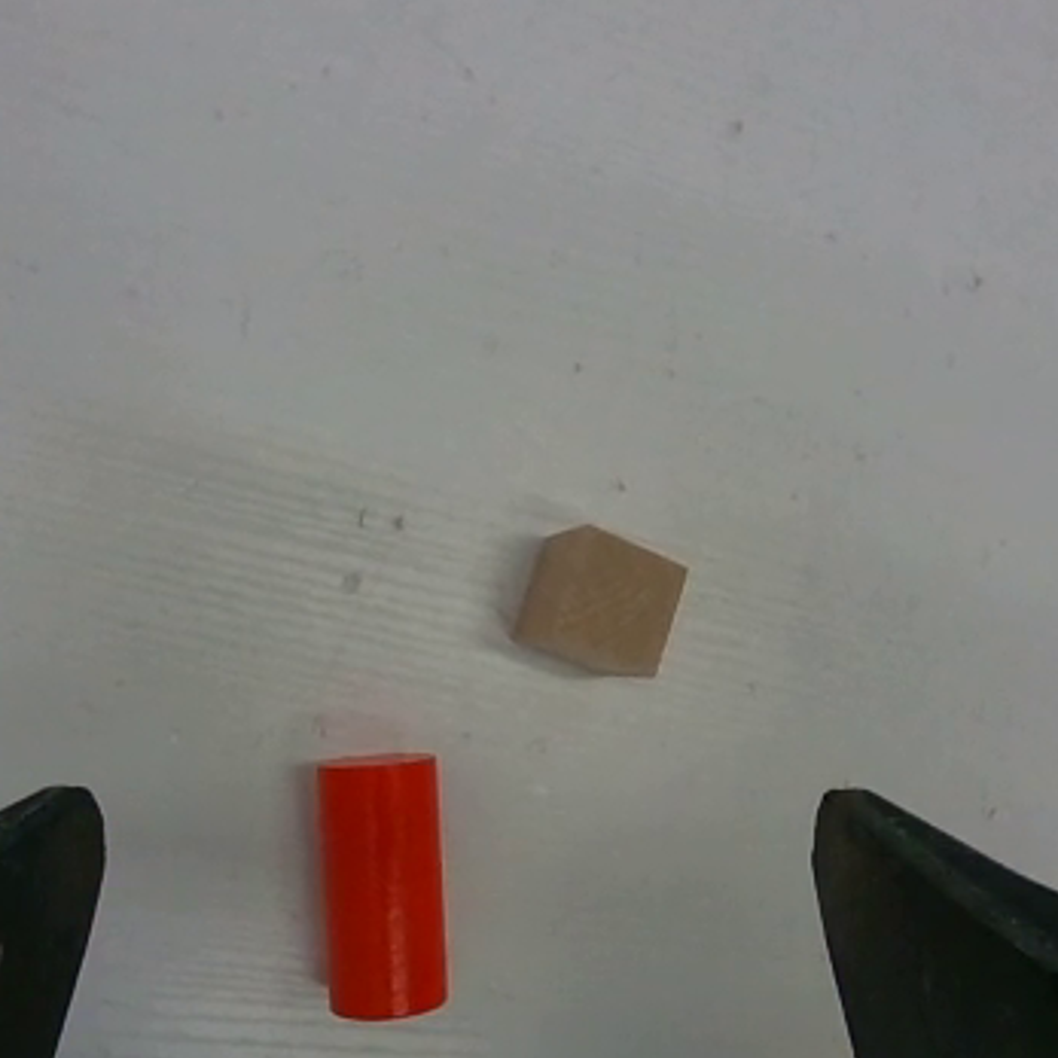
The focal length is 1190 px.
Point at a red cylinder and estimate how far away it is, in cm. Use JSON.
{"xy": [379, 803], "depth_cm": 22.9}
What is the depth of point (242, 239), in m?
0.242
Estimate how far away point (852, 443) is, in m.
0.289
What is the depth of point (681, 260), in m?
0.274
